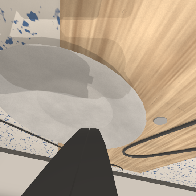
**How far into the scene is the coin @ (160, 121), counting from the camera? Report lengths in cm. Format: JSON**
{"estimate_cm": 14.5}

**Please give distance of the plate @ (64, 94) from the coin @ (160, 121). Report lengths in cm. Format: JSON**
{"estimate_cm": 13.9}

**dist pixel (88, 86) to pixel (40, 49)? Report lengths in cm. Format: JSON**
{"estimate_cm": 5.7}

